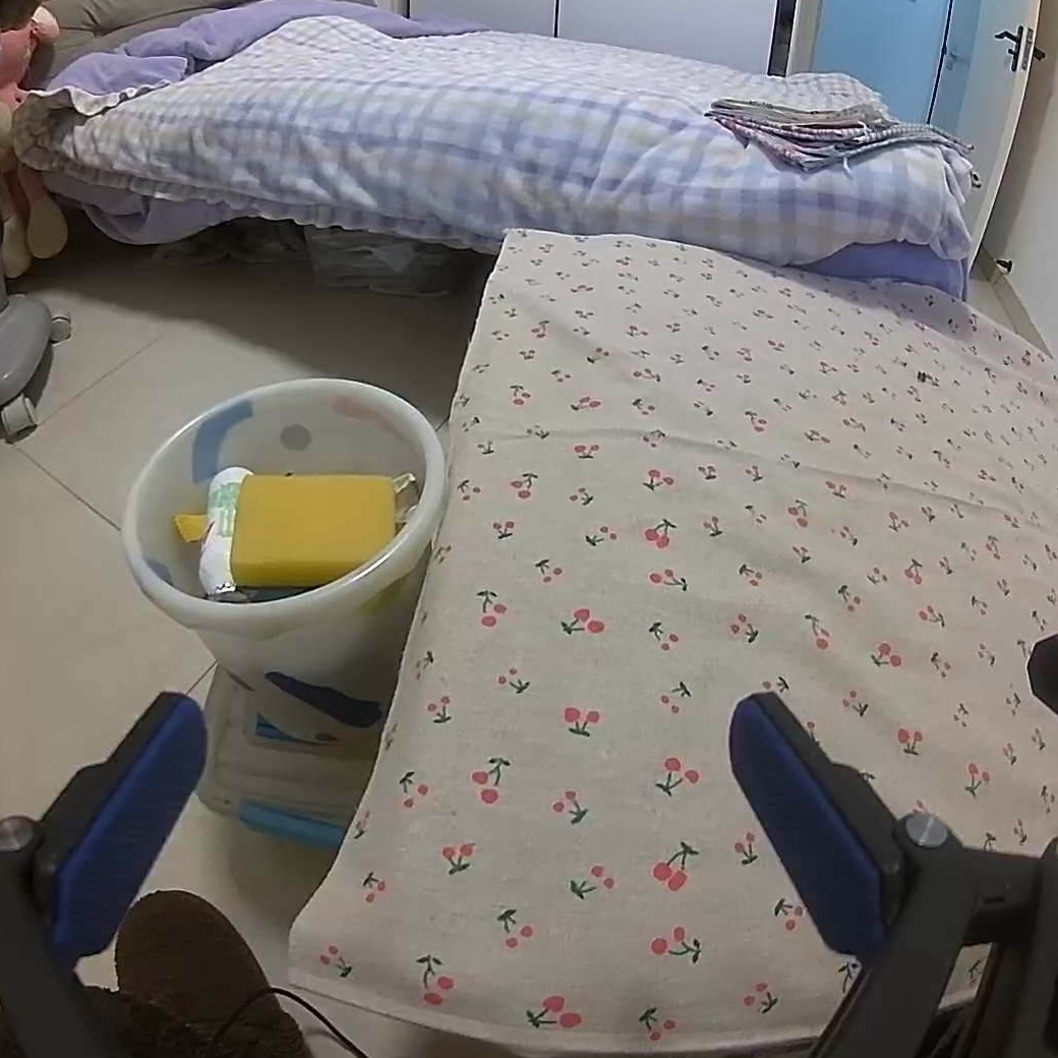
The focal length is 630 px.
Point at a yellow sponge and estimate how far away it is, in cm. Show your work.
Position in the image: (314, 528)
Edges: (235, 530), (394, 530)
Size in the image = 394 - 235 = 159 px
Real size ≈ 8.4 cm
Depth = focal length * real size / size in the image = 630 * 8.4 / 159 = 33.3 cm
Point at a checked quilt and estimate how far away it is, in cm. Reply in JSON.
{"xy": [452, 139], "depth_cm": 63.9}
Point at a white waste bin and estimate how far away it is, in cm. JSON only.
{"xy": [157, 536], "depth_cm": 33.8}
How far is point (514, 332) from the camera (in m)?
0.427
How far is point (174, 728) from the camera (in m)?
0.091
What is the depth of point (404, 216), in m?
0.707
